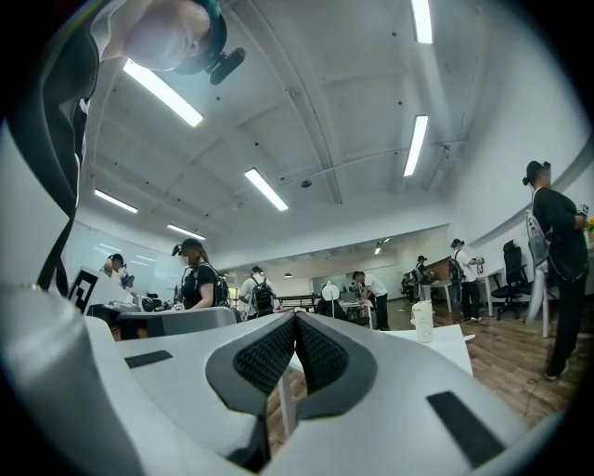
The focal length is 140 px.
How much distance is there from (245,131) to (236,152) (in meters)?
0.50

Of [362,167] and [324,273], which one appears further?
[324,273]

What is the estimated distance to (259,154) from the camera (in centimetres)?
235.8

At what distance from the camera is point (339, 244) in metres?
3.29

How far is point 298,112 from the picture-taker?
1.57 m

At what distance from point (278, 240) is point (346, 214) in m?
1.99

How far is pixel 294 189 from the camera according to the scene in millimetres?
3276

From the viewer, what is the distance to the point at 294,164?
8.586 feet

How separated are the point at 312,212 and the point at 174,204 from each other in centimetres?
393.1

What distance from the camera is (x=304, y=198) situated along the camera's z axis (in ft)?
11.88

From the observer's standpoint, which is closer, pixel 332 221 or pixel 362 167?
pixel 362 167

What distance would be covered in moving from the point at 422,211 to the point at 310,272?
4.31m

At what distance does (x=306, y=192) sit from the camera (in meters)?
3.42

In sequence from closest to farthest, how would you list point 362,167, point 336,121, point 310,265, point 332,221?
point 336,121 < point 362,167 < point 332,221 < point 310,265

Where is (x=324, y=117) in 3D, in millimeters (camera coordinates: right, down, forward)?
(380, -1803, 1621)

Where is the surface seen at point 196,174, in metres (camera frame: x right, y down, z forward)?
(-2.274, -1.496, 2.526)

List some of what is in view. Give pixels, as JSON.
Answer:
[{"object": "cup", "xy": [423, 321]}, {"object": "table", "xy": [463, 343]}]

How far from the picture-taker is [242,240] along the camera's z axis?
14.750 feet
